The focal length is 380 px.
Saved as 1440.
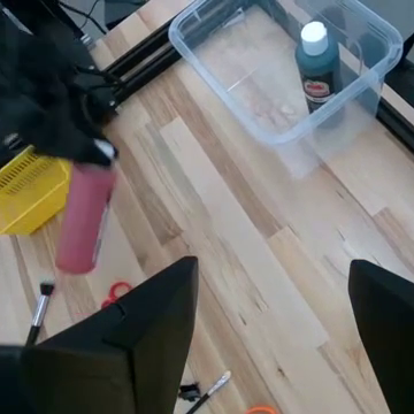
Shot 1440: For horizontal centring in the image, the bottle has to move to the right.
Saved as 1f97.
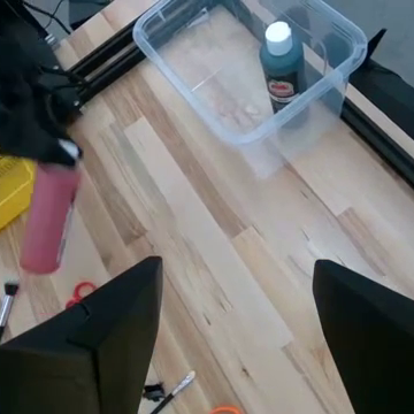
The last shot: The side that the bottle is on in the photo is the left.
